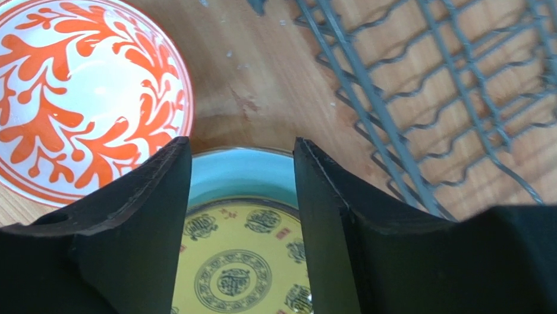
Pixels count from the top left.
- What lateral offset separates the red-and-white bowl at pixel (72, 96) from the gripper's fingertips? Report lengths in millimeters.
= 103 to the left
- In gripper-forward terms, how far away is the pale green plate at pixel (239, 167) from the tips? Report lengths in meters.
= 0.040
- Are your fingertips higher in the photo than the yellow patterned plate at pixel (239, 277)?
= yes
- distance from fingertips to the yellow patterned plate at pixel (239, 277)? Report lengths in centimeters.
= 16.4
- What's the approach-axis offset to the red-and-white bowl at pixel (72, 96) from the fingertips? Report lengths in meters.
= 0.067
